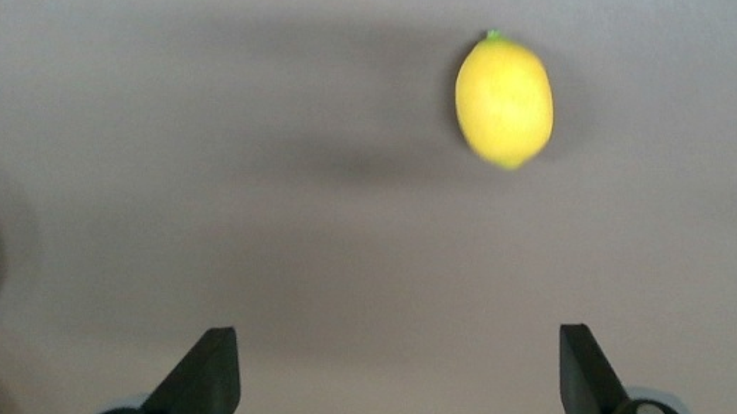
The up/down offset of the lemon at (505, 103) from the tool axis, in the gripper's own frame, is 5.8 centimeters up.
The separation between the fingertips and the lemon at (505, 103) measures 18.3 centimeters.
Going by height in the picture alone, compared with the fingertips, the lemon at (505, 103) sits higher.
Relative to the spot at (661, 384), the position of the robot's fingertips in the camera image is higher.
